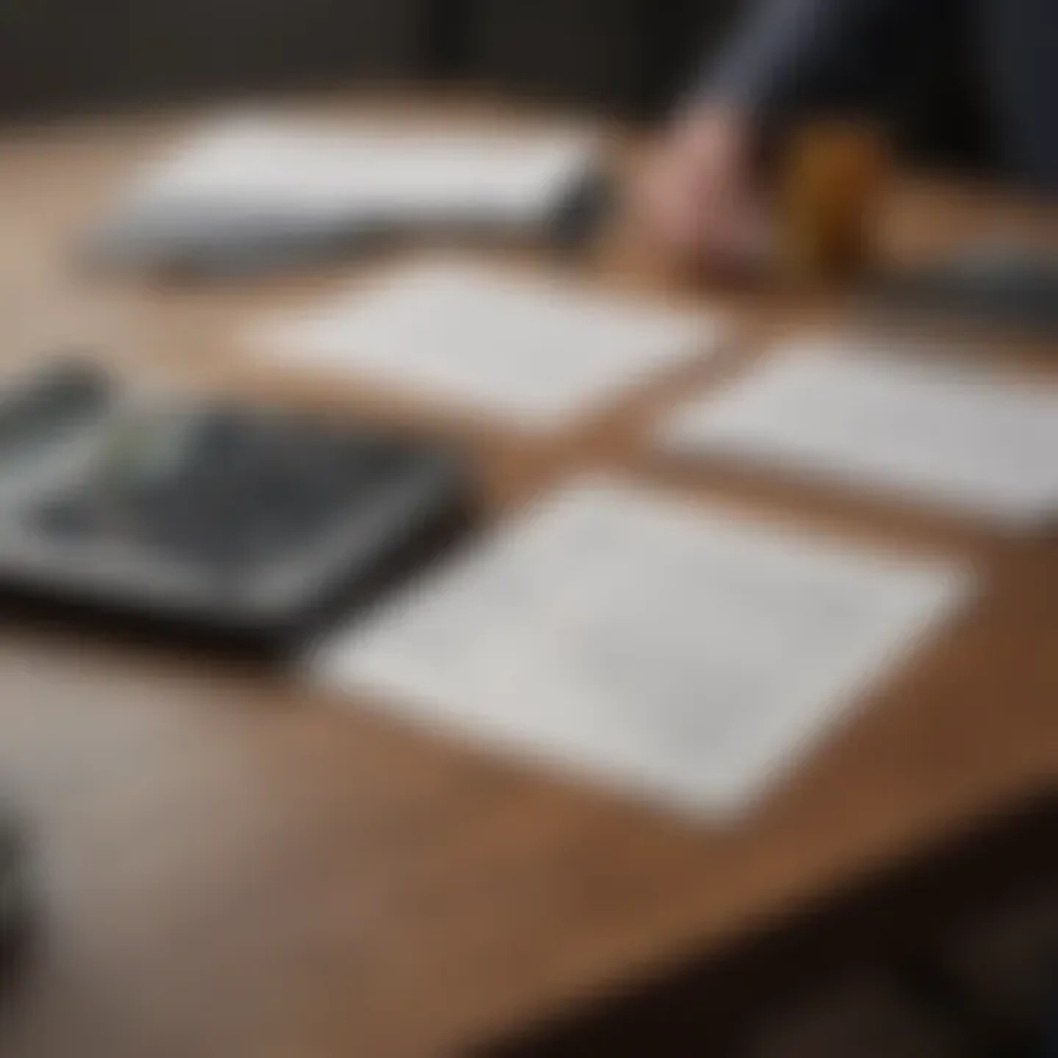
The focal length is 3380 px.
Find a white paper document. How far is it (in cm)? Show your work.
Pixel: (645, 644)
Endpoints: (310, 661), (969, 591)
Size in pixels = sqrt((969 - 310)**2 + (661 - 591)**2) = 663 px
Real size ~ 34.0 cm
Depth = focal length * real size / size in pixels = 3380 * 34.0 / 663 = 173.3 cm
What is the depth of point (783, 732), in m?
1.659
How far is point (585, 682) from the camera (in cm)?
170.1
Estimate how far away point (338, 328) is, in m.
2.178
